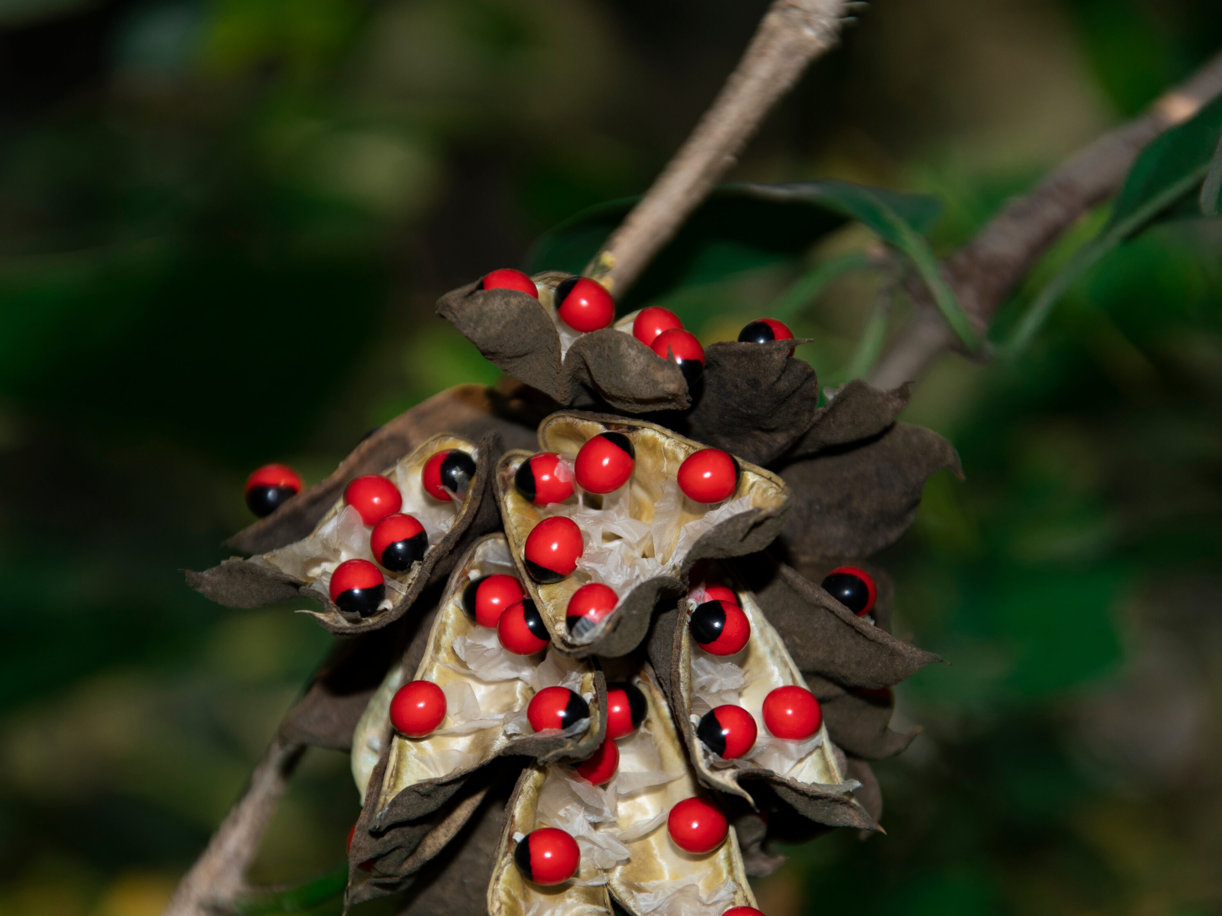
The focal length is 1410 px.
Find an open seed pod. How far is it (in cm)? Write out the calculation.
Location: (461, 736)
Edges: (353, 902), (510, 560)
Size in the image = √((510 − 353)² + (902 − 560)²) = 376 px
True size ≈ 3.9 cm
Distance = focal length × true size / size in the image = 1410 × 3.9 / 376 = 14.6 cm
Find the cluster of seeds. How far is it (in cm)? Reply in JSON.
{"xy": [588, 602], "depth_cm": 13.2}
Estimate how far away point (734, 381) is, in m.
0.143
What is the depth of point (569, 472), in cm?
14.4
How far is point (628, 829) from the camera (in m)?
0.148
